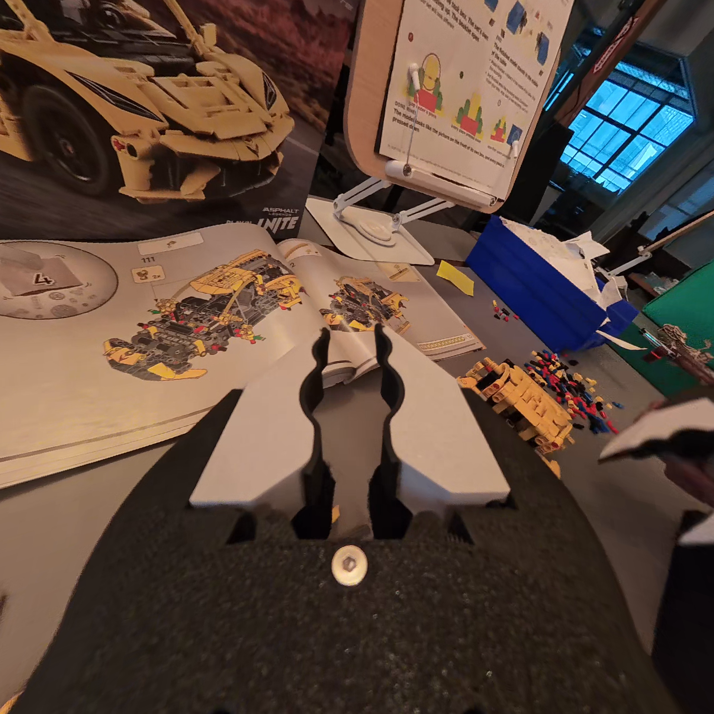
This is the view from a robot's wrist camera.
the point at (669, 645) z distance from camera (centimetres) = 23.4
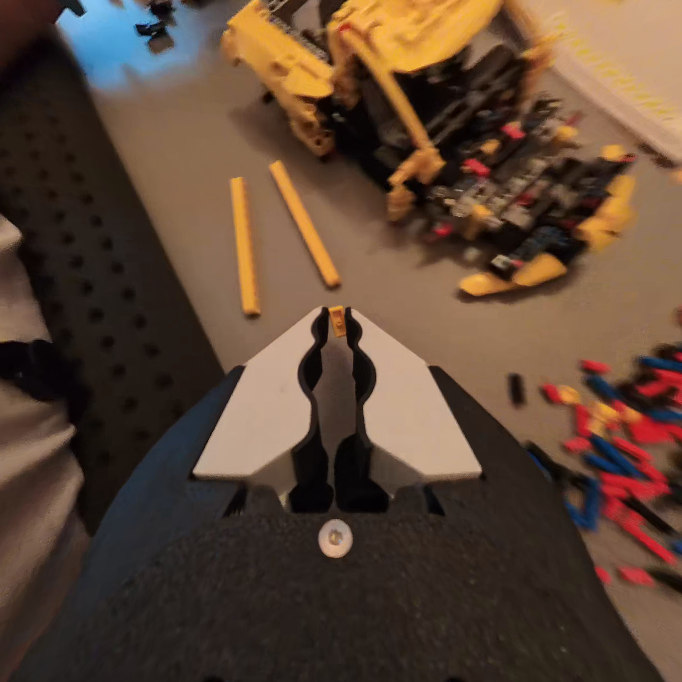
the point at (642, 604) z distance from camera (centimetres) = 13.3
